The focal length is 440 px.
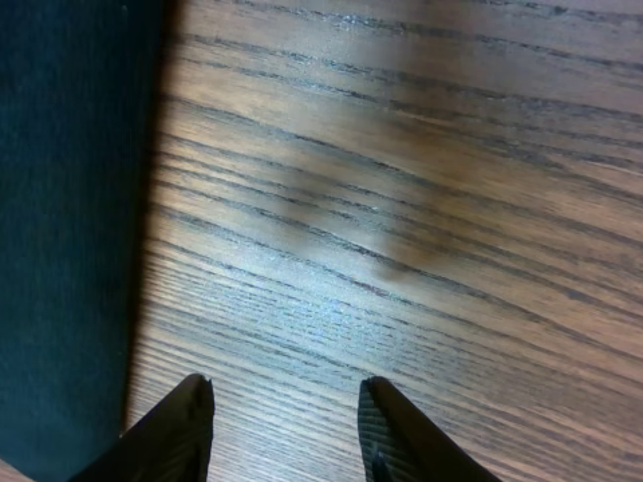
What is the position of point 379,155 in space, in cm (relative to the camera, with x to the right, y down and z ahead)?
(1.3, -1.9, 10.0)

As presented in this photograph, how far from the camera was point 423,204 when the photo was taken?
103 mm

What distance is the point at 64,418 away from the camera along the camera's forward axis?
0.155 meters

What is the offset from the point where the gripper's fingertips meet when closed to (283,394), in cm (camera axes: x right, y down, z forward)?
(-0.4, 1.5, 4.6)

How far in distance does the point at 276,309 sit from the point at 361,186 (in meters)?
0.045

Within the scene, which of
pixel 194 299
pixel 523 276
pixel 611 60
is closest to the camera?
pixel 611 60

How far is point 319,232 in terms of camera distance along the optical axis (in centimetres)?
11.1

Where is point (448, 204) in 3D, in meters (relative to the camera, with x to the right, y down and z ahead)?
(0.029, -0.008, 0.102)

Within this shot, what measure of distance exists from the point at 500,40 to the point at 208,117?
0.064m

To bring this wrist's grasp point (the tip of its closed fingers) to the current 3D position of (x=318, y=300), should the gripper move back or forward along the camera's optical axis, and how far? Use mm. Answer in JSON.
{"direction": "forward", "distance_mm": 27}

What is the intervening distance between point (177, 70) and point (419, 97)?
0.055m

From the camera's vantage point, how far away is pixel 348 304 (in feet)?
0.394

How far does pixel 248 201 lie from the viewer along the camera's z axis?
4.34 inches

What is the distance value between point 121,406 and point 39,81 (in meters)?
0.116

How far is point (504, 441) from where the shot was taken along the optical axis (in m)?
0.134

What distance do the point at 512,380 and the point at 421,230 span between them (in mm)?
52

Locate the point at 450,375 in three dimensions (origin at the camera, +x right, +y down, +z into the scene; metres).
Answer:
(0.036, 0.038, 0.126)

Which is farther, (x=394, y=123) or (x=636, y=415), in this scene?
(x=636, y=415)

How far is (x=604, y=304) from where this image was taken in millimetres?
108

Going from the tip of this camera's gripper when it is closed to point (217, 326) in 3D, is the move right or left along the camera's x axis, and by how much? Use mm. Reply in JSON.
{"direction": "left", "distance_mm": 24}

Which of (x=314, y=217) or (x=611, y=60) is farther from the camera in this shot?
(x=314, y=217)

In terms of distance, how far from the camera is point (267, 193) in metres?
0.108

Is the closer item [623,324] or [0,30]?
[0,30]

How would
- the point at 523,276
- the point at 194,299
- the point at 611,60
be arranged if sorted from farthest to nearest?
the point at 194,299
the point at 523,276
the point at 611,60

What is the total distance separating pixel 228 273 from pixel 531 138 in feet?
0.267

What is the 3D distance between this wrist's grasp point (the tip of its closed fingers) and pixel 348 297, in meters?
0.035

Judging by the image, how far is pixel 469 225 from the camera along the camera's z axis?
0.104 meters
